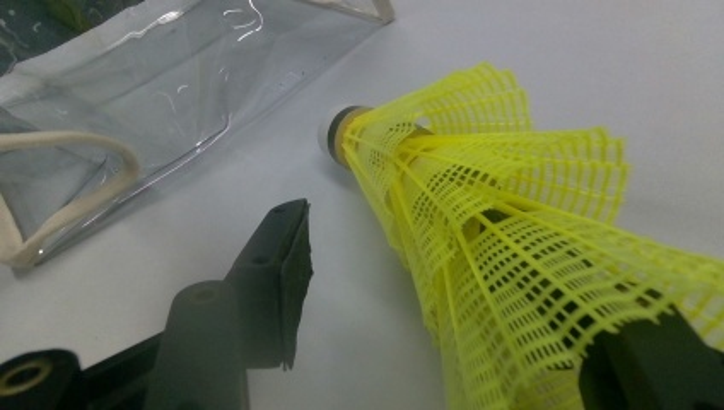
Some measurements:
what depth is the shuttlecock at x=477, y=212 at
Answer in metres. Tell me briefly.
Around 0.077m.
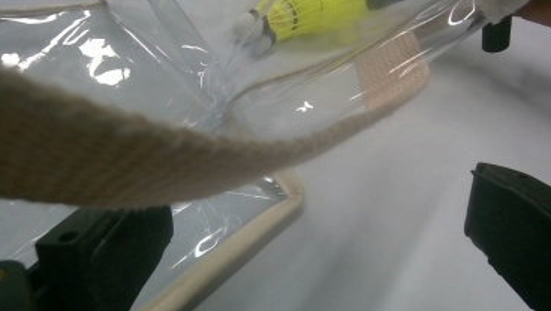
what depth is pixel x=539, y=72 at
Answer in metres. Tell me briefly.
Around 0.358m.
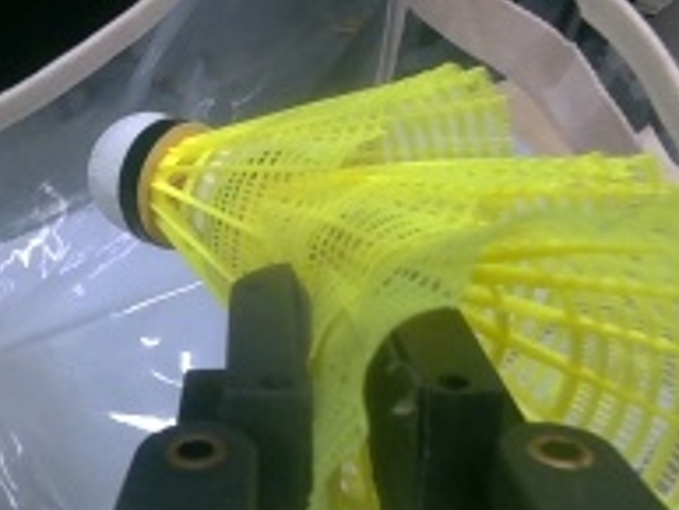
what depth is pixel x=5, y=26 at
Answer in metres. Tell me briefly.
Around 0.777m.
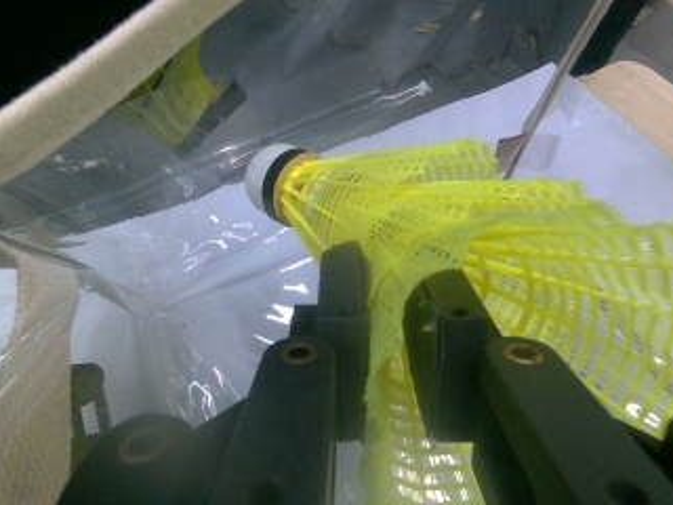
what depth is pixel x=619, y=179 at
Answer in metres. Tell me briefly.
Around 0.309m.
